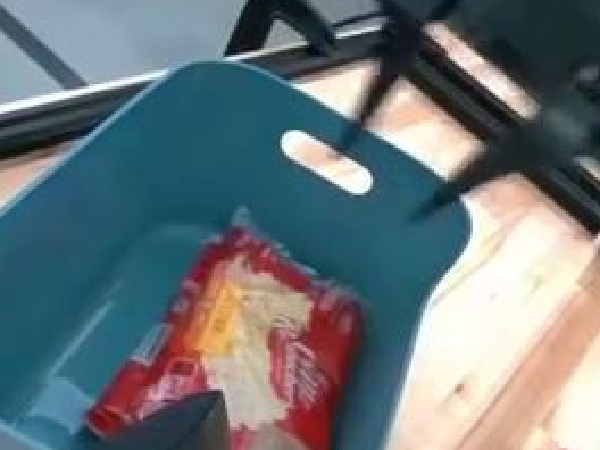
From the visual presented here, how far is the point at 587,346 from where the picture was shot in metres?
0.607

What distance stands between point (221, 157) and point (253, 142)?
0.90 inches

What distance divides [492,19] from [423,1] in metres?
0.034

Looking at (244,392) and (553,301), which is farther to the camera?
(553,301)

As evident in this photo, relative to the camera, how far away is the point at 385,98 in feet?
1.154

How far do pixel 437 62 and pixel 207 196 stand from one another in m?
0.476

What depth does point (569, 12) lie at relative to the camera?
0.910 ft

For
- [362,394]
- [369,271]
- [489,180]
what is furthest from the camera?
[369,271]

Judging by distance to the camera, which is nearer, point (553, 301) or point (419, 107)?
point (553, 301)

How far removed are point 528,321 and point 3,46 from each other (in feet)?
7.040

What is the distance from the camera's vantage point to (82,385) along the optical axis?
0.393 metres

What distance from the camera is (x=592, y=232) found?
75.6 cm

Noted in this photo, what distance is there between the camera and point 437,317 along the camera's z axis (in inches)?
22.02

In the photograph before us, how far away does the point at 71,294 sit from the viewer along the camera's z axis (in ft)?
1.345

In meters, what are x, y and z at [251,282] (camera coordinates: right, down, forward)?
(-0.026, 0.033, 0.412)

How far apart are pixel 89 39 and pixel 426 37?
2.406m

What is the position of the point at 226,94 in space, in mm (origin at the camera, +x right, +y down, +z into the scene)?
(-43, -77, 453)

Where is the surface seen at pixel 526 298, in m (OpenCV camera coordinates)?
(0.197, 0.064, 0.623)

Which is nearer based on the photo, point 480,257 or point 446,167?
point 480,257

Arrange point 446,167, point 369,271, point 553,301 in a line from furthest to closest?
point 446,167, point 553,301, point 369,271

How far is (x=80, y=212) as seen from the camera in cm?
37.4

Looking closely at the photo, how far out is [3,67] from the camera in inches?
89.67

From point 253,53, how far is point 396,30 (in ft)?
1.344
